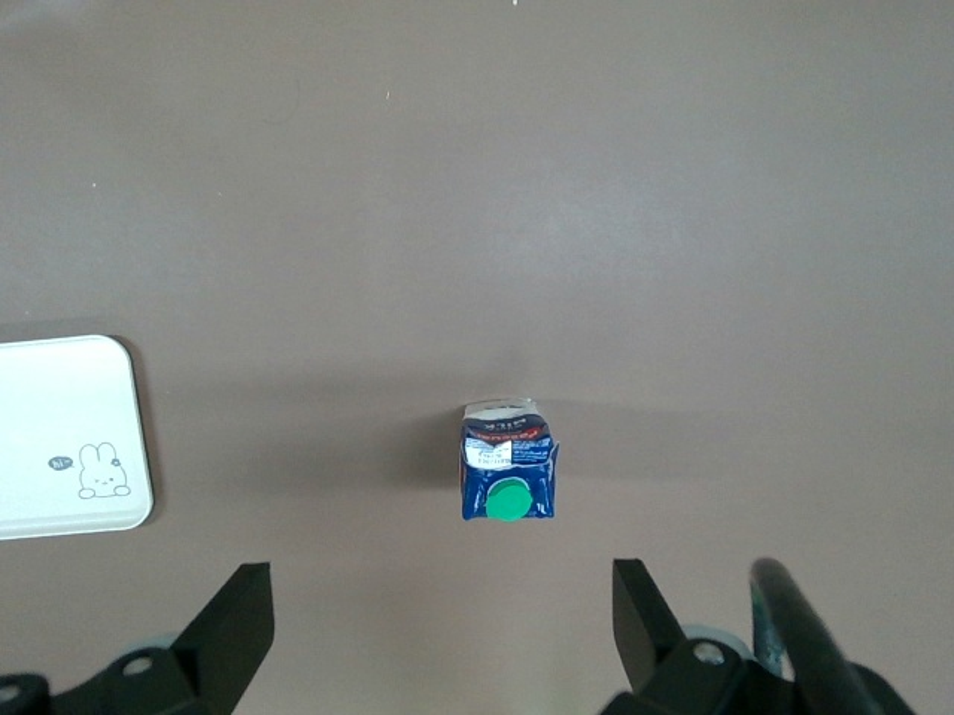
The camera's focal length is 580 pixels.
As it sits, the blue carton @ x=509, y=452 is 20.9 centimeters tall.
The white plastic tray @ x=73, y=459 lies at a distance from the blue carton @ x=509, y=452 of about 52.4 centimeters.
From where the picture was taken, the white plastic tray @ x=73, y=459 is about 63.9 centimeters away.
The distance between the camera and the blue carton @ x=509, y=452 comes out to 42.3 centimeters.
